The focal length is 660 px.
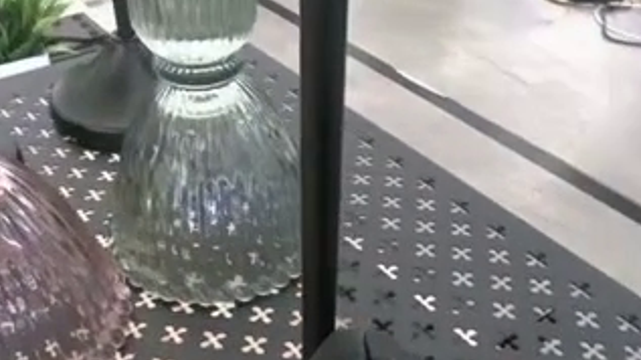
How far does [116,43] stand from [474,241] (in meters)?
0.16

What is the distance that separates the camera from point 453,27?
2.75 metres

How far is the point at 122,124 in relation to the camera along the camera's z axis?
0.793 feet

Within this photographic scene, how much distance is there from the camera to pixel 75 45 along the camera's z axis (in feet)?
1.58

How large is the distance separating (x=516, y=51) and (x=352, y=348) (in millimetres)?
2643

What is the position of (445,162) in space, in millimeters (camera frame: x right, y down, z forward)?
(369, -46, 1969)

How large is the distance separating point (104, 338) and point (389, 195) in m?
0.11

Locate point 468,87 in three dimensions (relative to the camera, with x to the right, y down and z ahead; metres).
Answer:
(0.510, -0.313, 2.341)

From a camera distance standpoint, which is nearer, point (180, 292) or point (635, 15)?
point (180, 292)

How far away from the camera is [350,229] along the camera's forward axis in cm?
21.2

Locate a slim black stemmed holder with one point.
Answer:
(324, 102)

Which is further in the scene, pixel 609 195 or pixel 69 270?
pixel 609 195

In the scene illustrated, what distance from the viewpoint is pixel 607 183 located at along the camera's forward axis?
6.250 feet

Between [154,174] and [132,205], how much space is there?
1.2 centimetres

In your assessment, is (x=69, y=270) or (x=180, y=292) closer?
(x=69, y=270)

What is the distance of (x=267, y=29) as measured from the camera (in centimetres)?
265.1

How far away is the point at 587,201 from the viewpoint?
1833mm

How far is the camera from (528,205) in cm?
180.8
